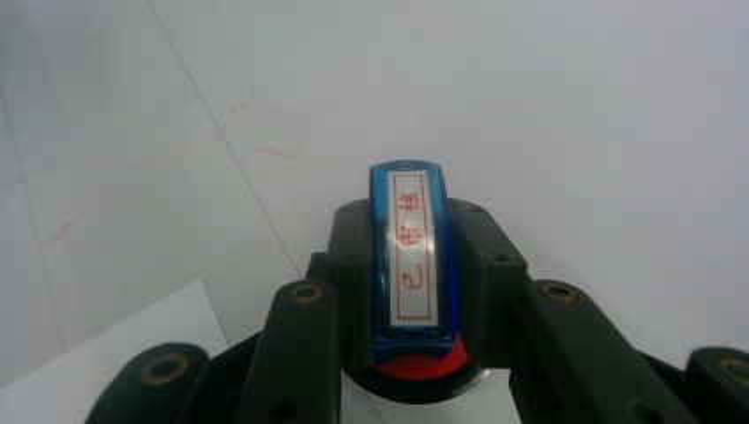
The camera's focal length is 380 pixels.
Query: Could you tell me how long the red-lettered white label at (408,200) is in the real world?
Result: approx. 3.7 cm
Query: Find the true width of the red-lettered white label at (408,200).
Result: approx. 1.0 cm
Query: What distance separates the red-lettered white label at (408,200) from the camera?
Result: approx. 9.3 cm
